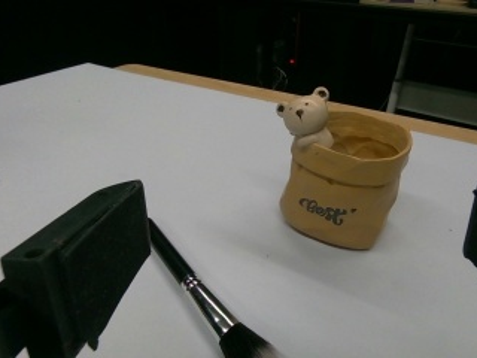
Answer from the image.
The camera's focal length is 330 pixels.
the tan sack-shaped pot broader than 1 inch
(Y/N)
Y.

how far away is the tan sack-shaped pot from the camera in this shot
8.0 inches.

